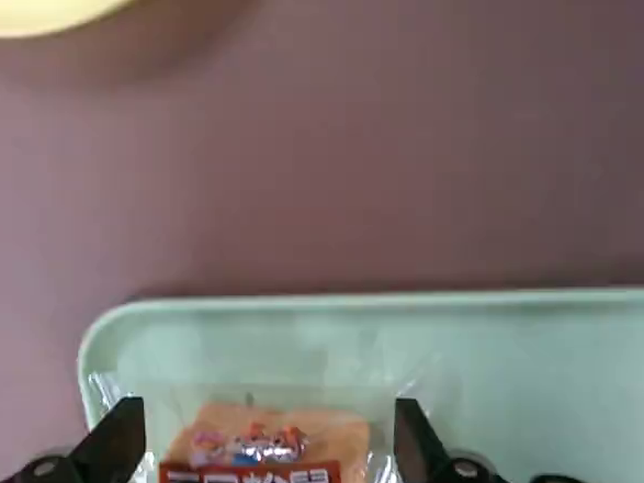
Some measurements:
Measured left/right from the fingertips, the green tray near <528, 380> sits 10.2 cm right.
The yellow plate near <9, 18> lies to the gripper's left.
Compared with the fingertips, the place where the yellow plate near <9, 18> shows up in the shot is higher.
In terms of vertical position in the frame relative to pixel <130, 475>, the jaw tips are further up.
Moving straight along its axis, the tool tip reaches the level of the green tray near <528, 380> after 1.6 cm.
